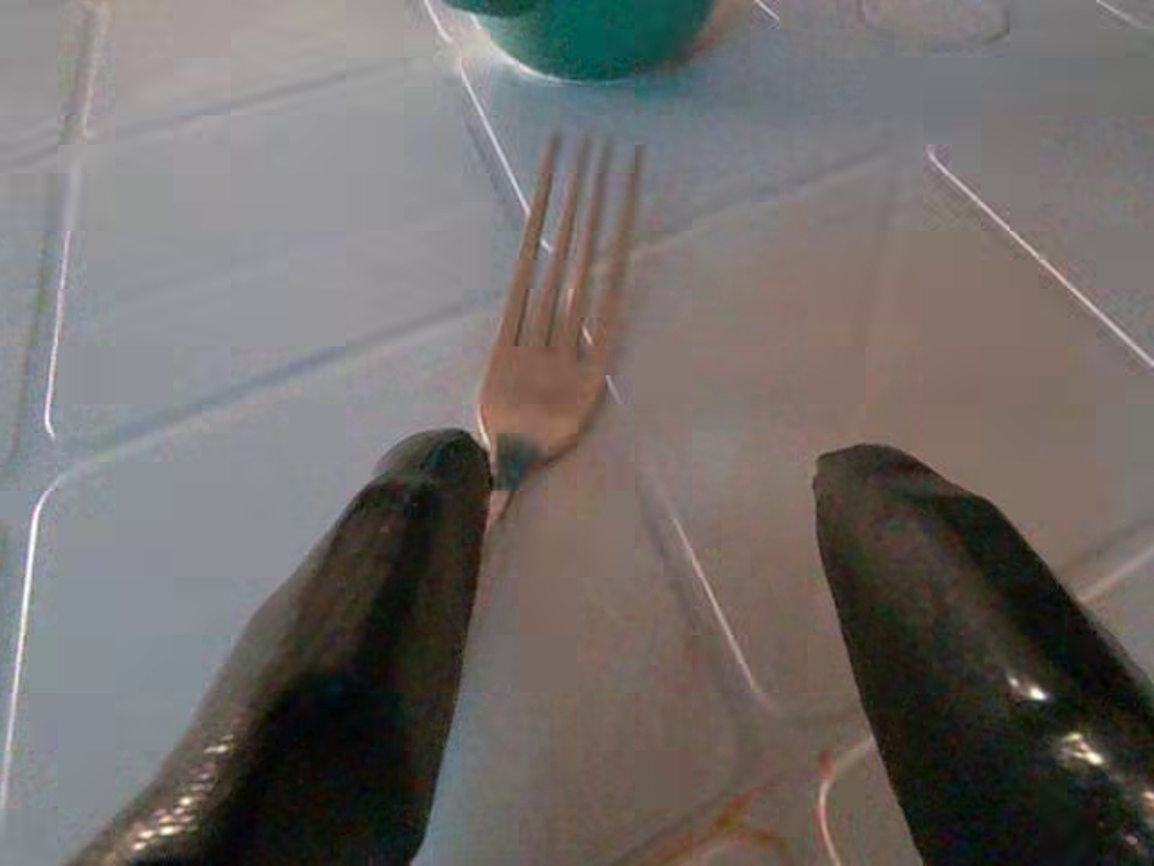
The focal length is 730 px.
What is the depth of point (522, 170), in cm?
18.3
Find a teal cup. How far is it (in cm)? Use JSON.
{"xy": [586, 40], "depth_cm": 17.7}
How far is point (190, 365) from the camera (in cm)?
14.5
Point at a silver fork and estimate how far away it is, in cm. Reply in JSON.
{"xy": [543, 388], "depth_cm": 13.7}
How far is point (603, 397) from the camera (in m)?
0.136
